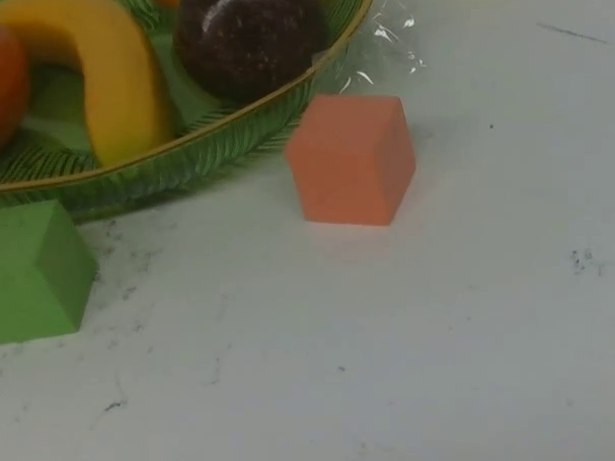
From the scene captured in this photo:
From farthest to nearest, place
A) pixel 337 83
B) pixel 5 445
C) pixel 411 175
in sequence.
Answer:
pixel 337 83 > pixel 411 175 > pixel 5 445

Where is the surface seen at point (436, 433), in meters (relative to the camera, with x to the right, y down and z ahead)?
(0.038, 0.060, 0.269)

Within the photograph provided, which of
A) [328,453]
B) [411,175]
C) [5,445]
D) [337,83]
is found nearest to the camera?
[328,453]

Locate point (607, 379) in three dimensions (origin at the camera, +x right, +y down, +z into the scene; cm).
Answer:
(9.0, 4.5, 26.7)

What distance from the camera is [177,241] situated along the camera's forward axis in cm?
36.9

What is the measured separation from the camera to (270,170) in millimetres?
388

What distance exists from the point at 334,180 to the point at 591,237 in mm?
95

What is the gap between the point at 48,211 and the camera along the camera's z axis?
1.123 ft

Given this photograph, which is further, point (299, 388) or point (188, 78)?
point (188, 78)

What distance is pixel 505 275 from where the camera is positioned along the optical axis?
12.23 inches

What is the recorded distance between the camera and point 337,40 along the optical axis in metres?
0.38

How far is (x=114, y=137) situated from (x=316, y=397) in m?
0.14

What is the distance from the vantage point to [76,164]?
422mm

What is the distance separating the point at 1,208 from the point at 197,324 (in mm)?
90

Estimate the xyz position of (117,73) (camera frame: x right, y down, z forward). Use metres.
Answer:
(-0.076, -0.064, 0.397)

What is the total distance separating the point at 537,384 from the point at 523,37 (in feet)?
0.67

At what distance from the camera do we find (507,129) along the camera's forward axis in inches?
14.65

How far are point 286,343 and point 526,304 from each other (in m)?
0.08

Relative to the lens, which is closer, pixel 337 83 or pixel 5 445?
pixel 5 445

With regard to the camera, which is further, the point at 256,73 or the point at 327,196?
the point at 256,73

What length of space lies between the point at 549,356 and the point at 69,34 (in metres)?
0.28

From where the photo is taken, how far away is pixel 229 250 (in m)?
0.36

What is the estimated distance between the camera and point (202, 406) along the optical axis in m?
0.30
